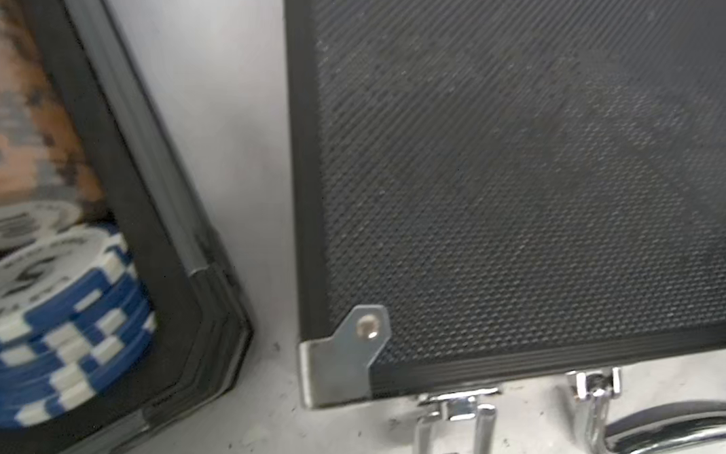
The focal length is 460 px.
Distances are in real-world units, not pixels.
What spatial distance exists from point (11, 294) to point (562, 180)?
0.139 metres

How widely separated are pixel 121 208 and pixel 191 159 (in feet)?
0.185

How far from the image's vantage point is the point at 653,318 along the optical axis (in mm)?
121

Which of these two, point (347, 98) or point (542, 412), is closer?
point (347, 98)

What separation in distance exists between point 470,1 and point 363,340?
98mm

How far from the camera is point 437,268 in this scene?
11.8 centimetres

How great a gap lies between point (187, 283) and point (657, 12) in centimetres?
16.7

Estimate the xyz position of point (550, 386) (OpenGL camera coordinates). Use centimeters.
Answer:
(7.6, -6.0, -17.3)

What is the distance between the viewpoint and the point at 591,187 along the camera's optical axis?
129mm

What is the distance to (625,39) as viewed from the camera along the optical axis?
0.142m

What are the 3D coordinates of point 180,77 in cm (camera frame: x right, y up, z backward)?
(-6.6, 5.2, -18.3)

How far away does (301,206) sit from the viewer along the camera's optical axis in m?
0.118

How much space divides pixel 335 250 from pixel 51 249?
6.9cm

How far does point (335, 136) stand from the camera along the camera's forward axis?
4.81 inches

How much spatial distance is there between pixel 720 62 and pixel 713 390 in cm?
12.9

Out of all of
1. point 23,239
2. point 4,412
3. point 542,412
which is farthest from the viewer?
point 542,412

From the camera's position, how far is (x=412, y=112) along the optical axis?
0.127m

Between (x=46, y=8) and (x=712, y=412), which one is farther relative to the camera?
(x=712, y=412)

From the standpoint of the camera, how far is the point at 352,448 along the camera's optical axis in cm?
16.0

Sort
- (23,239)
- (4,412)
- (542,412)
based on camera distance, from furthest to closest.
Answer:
(542,412) → (23,239) → (4,412)

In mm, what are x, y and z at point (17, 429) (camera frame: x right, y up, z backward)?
(-74, -41, -109)

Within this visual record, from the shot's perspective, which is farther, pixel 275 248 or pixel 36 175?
pixel 275 248

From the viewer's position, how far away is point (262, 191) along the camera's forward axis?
0.177 m
